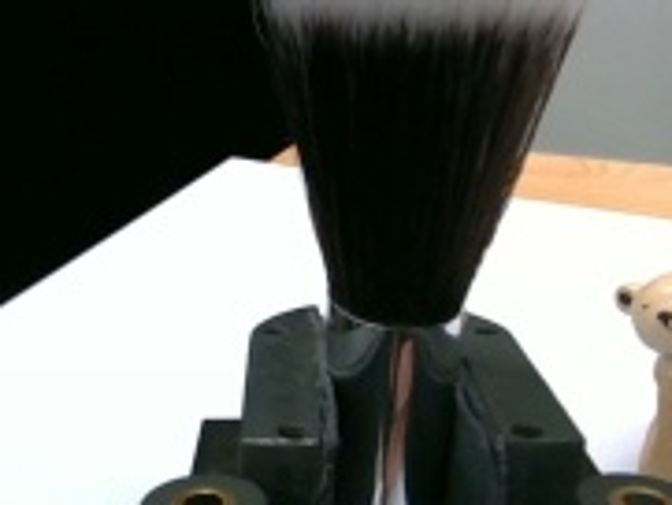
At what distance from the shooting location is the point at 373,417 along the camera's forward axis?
86 mm

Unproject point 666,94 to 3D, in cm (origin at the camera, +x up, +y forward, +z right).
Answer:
(28.7, 153.8, 60.6)

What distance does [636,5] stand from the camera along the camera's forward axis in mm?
1491

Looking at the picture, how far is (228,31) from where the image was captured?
1.57 meters

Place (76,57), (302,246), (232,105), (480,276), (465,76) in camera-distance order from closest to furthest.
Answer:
(465,76)
(480,276)
(302,246)
(76,57)
(232,105)

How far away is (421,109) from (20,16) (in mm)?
1335

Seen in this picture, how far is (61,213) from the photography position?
53.44 inches

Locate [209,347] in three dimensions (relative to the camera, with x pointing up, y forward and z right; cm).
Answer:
(-5.5, 46.1, -7.3)

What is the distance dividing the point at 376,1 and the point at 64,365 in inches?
17.85

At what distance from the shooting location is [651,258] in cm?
43.2

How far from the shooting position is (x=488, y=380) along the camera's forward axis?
0.09 metres

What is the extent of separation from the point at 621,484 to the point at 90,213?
4.622 ft

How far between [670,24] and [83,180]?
105.7 centimetres

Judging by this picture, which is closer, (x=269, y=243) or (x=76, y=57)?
(x=269, y=243)

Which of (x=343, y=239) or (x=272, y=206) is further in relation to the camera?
(x=272, y=206)

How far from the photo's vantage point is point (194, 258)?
1.844 feet

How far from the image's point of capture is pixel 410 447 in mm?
88

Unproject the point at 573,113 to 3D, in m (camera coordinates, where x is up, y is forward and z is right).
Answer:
(0.275, 1.664, 0.473)

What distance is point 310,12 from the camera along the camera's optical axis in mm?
71

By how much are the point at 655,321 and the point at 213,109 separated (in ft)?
4.62

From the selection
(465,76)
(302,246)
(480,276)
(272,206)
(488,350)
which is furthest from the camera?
(272,206)

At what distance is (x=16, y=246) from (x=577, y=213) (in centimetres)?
105.0

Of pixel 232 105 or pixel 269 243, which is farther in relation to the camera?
pixel 232 105
